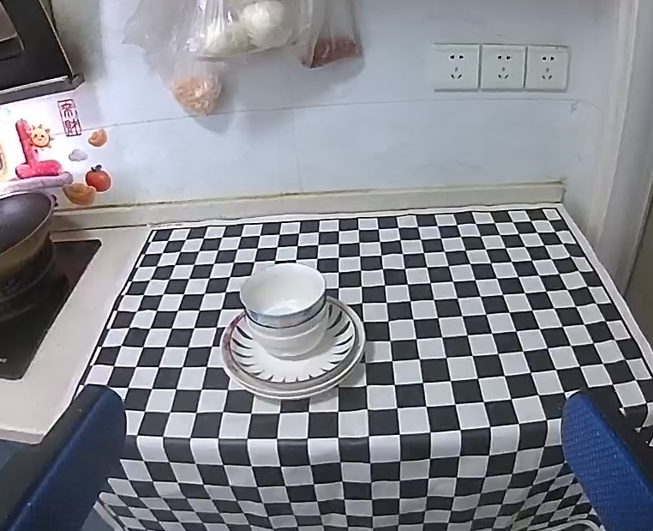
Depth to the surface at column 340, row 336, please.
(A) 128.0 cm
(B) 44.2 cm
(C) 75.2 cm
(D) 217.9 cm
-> (C) 75.2 cm
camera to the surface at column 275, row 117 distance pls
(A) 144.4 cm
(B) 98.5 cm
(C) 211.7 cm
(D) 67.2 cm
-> (B) 98.5 cm
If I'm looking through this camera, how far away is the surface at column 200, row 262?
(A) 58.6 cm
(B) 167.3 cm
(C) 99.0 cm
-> (C) 99.0 cm
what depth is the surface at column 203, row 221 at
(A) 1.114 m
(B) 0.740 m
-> (A) 1.114 m
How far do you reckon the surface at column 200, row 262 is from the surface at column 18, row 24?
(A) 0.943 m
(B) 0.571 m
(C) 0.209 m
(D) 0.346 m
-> (B) 0.571 m
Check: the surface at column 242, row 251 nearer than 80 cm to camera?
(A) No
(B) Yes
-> (A) No
